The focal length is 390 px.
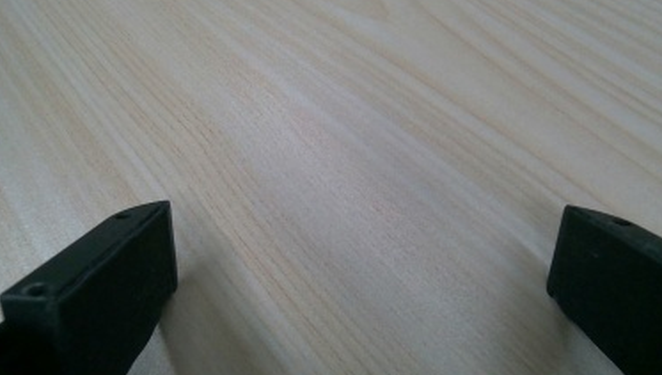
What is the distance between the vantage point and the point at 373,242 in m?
0.10

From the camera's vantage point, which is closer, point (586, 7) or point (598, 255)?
point (598, 255)

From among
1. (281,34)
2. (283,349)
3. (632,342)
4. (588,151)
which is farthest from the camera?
(281,34)

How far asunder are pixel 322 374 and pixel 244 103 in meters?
0.08

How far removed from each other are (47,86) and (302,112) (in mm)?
86

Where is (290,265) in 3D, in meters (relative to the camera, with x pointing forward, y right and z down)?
(0.098, -0.010, 0.020)

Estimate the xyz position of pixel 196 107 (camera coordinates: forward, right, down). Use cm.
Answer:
(12.1, -4.3, -2.5)

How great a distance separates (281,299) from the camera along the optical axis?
9.5cm

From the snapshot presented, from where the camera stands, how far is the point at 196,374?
87mm

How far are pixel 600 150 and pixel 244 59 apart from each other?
0.379ft

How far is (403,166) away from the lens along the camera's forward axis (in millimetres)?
112

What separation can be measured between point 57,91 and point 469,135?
133 mm

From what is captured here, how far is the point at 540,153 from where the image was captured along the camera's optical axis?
115 millimetres

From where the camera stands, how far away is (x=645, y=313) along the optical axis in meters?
0.06

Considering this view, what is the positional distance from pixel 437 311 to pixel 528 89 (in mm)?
79

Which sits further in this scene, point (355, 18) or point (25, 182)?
point (355, 18)

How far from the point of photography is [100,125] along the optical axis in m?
0.12

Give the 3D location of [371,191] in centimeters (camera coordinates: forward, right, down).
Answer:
(10.8, 1.1, 0.1)

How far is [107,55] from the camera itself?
0.432 feet

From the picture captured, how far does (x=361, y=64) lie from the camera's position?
0.426 ft

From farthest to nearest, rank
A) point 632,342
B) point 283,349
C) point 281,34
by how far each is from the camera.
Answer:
point 281,34 → point 283,349 → point 632,342

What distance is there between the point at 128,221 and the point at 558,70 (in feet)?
0.45
